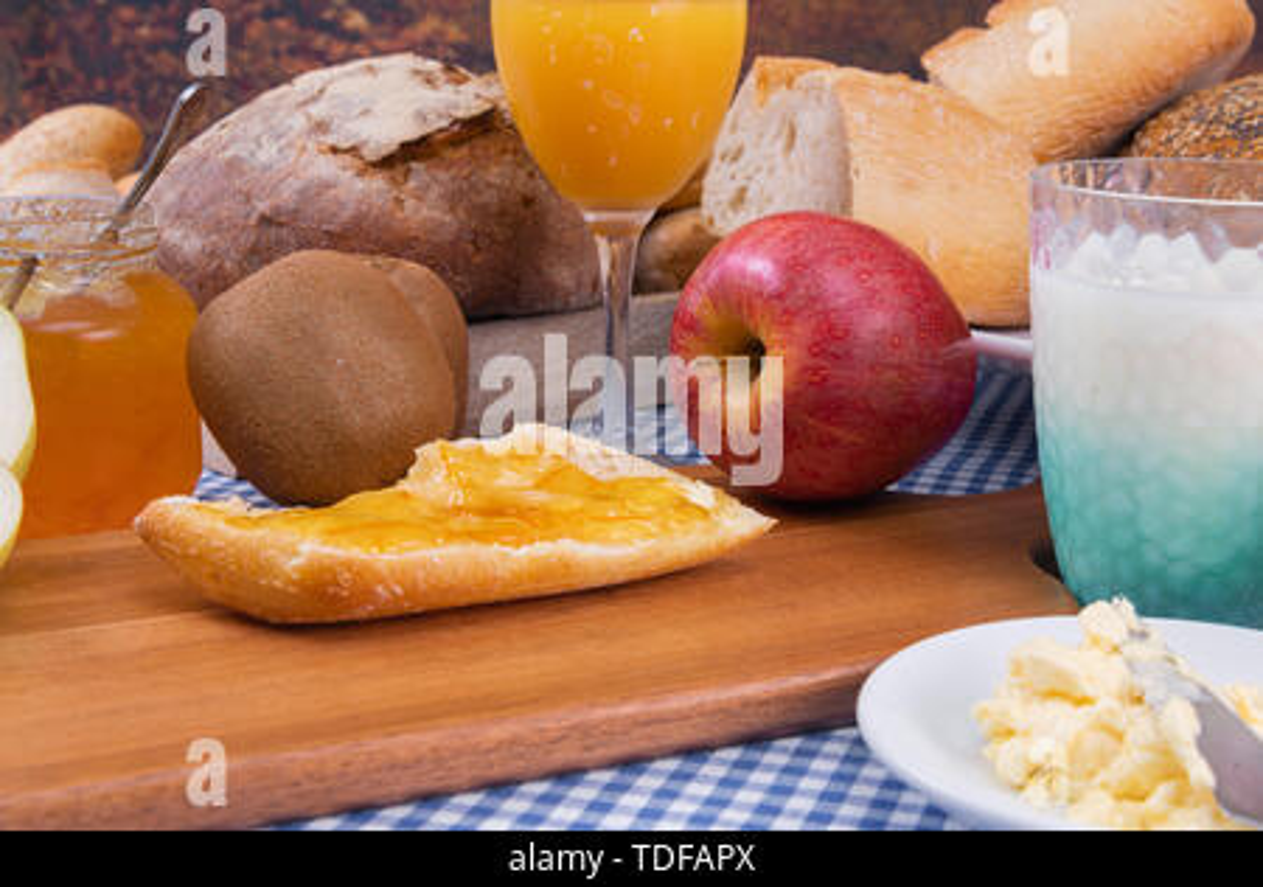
1. is the surface at column 1138, row 108 nearer to camera compared to the surface at column 849, row 472
(Y/N)
N
2. Determine whether the red apple is positioned at a distance of less than 30 cm from the camera. (Y/N)
N
3. Is the kiwi fruit at pixel column 321, row 377 in excess of 100 cm from the lens? (Y/N)
N
4. Depth of the surface at column 733, row 658 from the viewer?
50.3 cm
5. What depth would a depth sensor at the camera report for the surface at column 430, row 138?
70.1 cm
